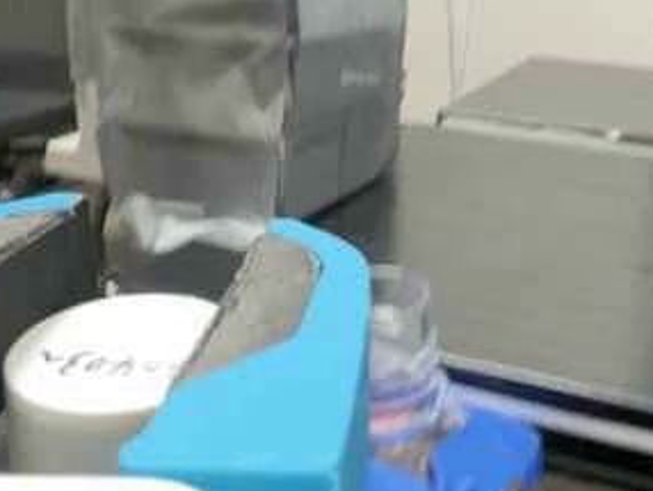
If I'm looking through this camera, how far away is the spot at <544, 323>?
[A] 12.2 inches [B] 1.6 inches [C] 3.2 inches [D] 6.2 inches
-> A
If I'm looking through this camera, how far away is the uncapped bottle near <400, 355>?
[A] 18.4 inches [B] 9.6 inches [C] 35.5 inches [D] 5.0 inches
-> B
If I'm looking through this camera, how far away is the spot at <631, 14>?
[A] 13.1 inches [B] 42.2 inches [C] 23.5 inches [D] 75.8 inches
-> B
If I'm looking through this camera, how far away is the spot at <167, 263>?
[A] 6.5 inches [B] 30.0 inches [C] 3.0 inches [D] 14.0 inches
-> D
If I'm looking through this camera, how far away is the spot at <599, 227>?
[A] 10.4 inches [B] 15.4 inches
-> B
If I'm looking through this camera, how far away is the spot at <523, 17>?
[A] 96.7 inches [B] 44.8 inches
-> B
